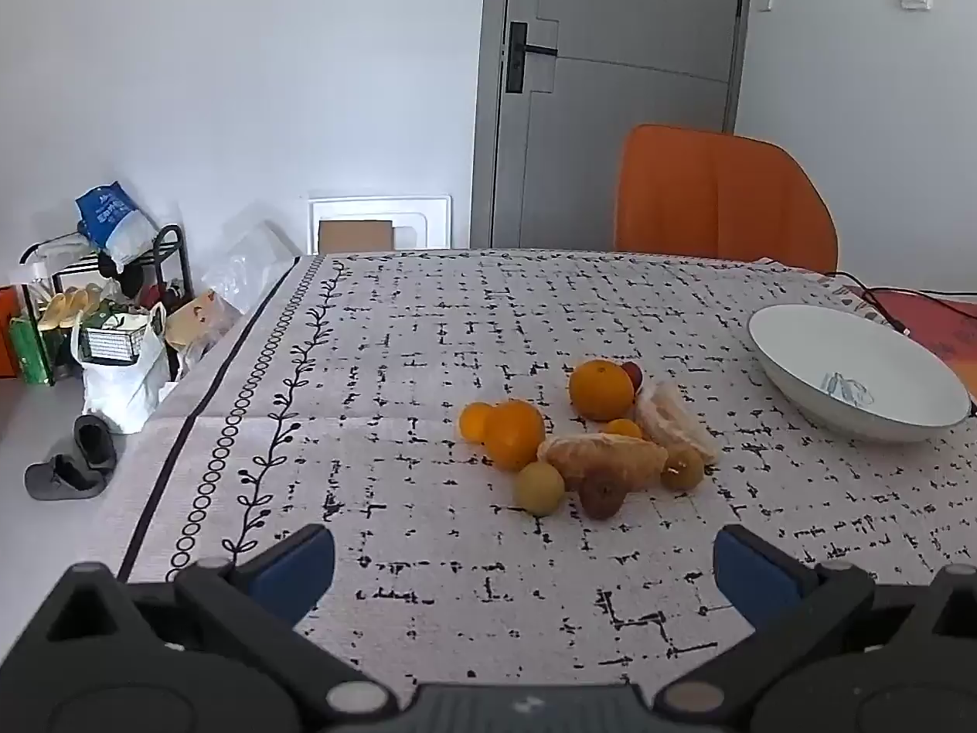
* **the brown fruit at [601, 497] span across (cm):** 2.5
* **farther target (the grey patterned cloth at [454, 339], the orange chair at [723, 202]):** orange chair
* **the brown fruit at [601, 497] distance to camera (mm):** 289
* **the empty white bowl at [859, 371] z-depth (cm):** 45.8
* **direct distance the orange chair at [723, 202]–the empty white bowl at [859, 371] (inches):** 23.8
